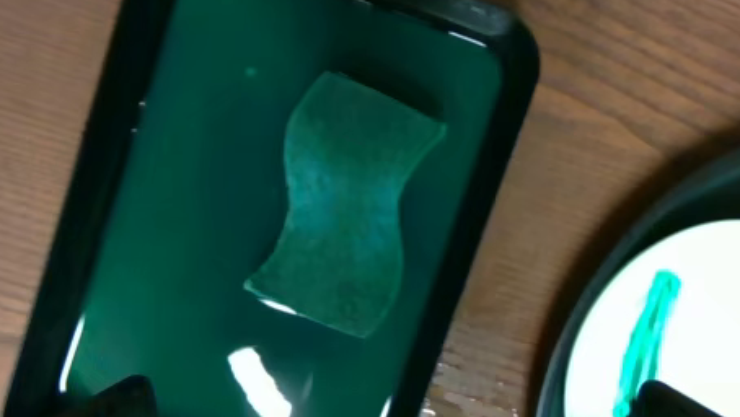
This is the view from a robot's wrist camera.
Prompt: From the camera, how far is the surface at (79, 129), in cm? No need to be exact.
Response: 28 cm

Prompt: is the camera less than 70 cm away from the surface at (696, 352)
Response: yes

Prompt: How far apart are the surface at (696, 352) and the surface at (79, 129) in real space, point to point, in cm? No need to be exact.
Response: 36 cm

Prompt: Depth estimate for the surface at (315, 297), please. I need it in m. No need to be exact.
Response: 0.26 m

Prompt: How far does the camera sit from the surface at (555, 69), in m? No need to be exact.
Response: 0.29 m

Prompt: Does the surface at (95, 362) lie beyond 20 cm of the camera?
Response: yes

